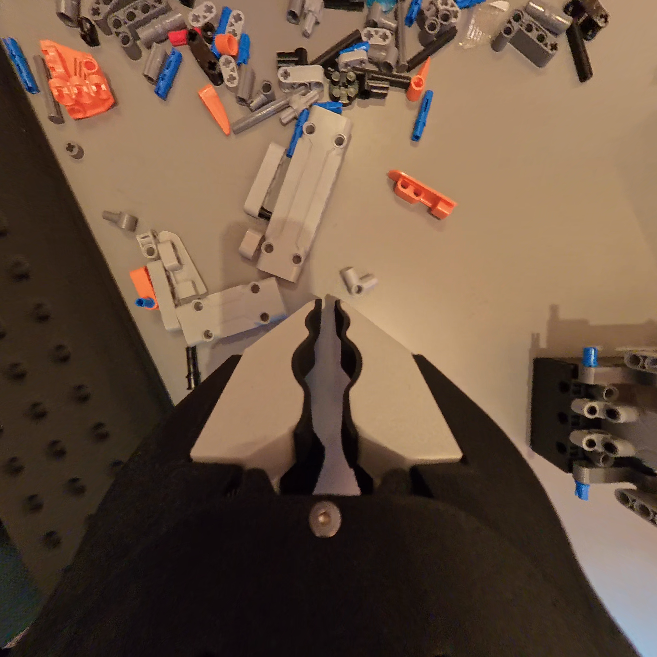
1. What's the camera's distance to point (587, 451)? Roughly is fine. Don't use digits.
Fourteen centimetres.
2. which is nearer, point (286, 407) or point (285, 643)
Point (285, 643).
3. Looking at this photo, what's the depth of point (147, 63)? Roughly is fine. Don't use digits.
Fourteen centimetres.
4. Estimate the camera's range to point (43, 566). Roughly is fine. Don't use digits.
Fourteen centimetres.
5. i need the depth for point (116, 141)
Roughly is fine. Don't use digits.
Fifteen centimetres.
6. Could you work out the distance between point (43, 566) and point (285, 643)? Roughly is fine. Don't use digits.
Nineteen centimetres.
7. Please verify whether the lens is less than 7 centimetres from point (539, 23).
Nope.
